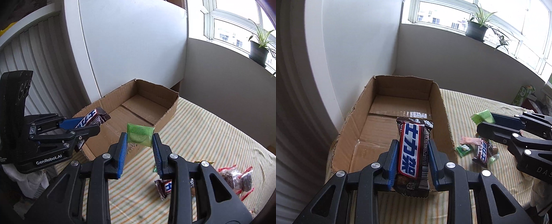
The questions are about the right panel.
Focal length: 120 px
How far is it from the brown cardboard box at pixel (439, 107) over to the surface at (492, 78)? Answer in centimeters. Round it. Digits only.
77
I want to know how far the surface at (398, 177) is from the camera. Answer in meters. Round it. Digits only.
0.09
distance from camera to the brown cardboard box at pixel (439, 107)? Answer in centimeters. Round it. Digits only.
25
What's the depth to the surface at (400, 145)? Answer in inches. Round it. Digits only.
4
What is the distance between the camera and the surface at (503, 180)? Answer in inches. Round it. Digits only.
7
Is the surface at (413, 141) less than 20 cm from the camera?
yes
